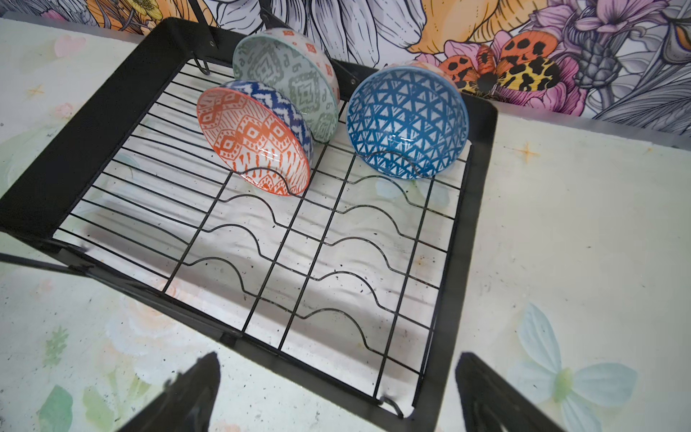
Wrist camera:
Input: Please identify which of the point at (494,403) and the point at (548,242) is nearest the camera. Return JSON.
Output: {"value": "point at (494,403)"}
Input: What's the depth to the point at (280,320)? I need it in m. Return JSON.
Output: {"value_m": 0.241}
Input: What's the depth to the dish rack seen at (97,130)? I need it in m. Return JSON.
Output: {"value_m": 0.269}
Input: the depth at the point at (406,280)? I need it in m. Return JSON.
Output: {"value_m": 0.230}
